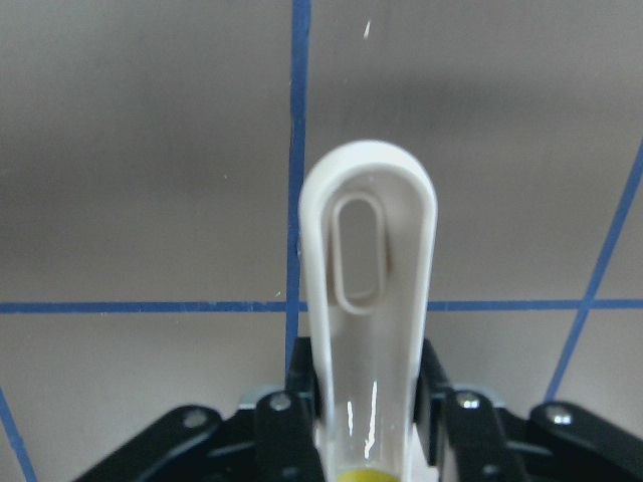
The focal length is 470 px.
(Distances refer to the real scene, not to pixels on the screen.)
Measured point to point, point <501, 63> and point <120, 141> are 9.5 inches apart.
Point <527, 421> has a depth from the camera of 4.2 inches.
Between point <611, 239> and point <501, 63>, the object deeper in the scene is point <611, 239>.
The distance from the camera to point <217, 344> minus the distance to point <120, 141> comes out to 3.2 inches.
The distance between the lens and point <126, 179> is 12.0 inches.
The distance between the lens and point <532, 195> is 13.1 inches.
The real-world distance between point <217, 344> and point <532, 195> is approximately 10.4 inches.
